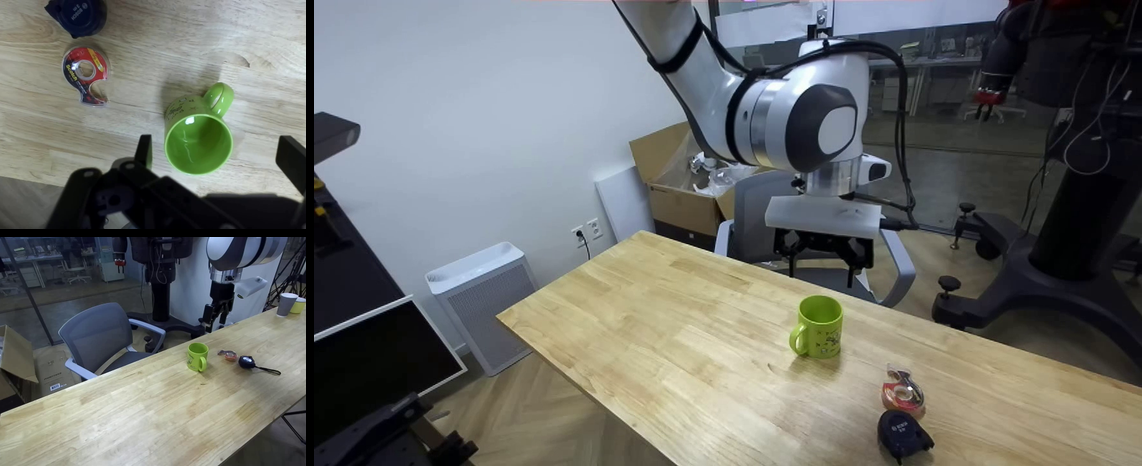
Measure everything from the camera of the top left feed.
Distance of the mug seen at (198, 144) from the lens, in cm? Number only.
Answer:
36.8
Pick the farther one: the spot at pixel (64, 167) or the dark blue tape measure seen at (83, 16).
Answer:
spot at pixel (64, 167)
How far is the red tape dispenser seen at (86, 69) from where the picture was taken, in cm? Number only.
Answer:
34.2
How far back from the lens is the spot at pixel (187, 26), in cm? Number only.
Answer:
32.8
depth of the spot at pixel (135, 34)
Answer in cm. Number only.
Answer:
33.6
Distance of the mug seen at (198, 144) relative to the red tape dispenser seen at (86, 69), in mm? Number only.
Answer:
203
